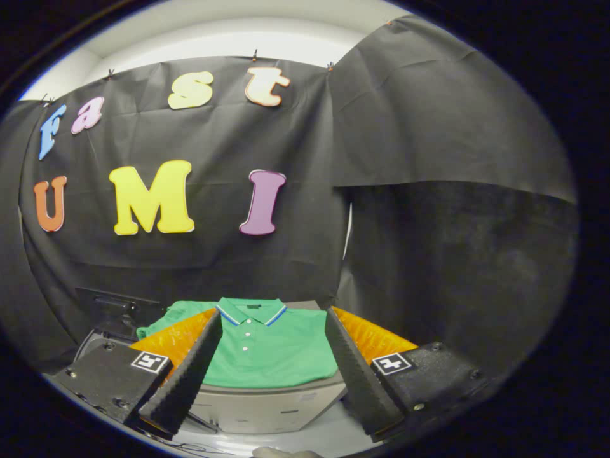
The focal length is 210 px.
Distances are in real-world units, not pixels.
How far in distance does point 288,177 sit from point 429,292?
26.43 inches

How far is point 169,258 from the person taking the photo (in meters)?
0.675

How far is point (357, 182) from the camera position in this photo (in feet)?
2.036

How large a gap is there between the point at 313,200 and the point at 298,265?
312 mm

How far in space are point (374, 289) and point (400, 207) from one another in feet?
1.137

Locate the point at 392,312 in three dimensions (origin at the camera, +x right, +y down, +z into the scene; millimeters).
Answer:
(303, 313, 589)

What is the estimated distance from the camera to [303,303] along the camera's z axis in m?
0.498

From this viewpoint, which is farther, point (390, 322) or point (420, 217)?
point (390, 322)

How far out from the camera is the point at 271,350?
29.0 cm

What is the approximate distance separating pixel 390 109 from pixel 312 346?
657 mm

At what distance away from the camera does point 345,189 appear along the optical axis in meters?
0.771

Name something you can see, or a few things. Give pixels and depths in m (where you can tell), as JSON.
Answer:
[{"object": "grey box-like stand", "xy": [260, 408]}, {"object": "green polo shirt", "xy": [273, 350], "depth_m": 0.288}, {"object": "dark raised panel", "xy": [117, 308]}]

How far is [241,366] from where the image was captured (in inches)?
9.55

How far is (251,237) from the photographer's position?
2.569ft

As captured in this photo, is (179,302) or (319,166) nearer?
(179,302)

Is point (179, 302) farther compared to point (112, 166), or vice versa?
point (112, 166)

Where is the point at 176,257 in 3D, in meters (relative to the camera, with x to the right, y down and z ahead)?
(-0.503, 0.132, 0.686)

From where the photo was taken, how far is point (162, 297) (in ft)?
2.266
